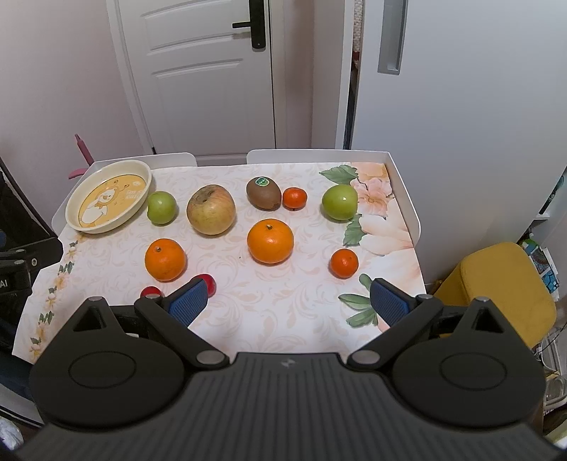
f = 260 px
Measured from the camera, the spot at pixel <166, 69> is 43.2 in away.
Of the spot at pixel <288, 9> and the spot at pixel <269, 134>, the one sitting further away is the spot at pixel <269, 134>.
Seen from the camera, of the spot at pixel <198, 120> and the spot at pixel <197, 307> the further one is the spot at pixel <198, 120>.
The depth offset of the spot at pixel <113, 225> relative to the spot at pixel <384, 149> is -6.9 in.
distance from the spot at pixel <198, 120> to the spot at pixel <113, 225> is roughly 43.9 in
